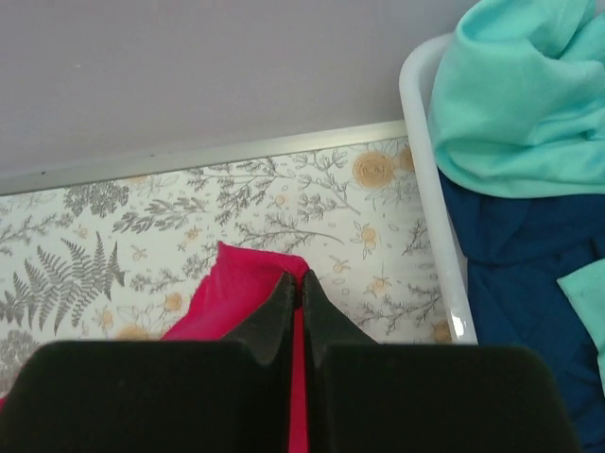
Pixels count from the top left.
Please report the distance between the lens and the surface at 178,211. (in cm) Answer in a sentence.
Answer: The camera is separated from the surface at 178,211 by 38.9 centimetres.
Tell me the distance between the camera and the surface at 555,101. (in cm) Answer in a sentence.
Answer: The surface at 555,101 sits 24.5 centimetres from the camera.
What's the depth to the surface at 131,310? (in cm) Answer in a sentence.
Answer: The camera is separated from the surface at 131,310 by 36.9 centimetres.
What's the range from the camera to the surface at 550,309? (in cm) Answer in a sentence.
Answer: Relative to the camera, the surface at 550,309 sits at a depth of 28.4 centimetres.
